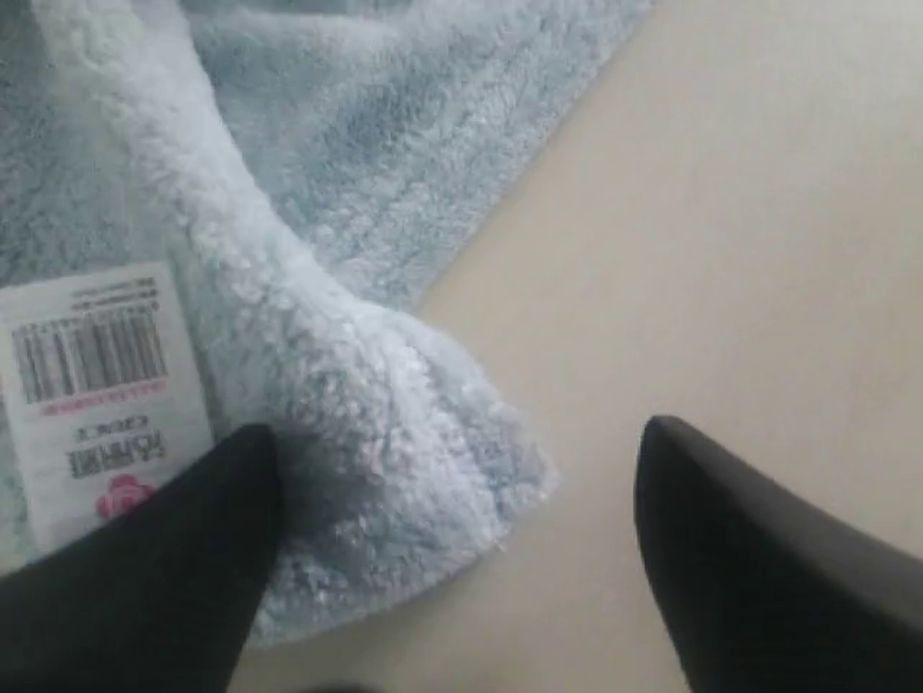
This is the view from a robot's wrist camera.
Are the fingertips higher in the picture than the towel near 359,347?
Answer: No.
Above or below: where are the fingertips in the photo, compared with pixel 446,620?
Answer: Above.
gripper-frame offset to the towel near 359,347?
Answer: 18 mm left / 26 mm up / 7 mm forward.
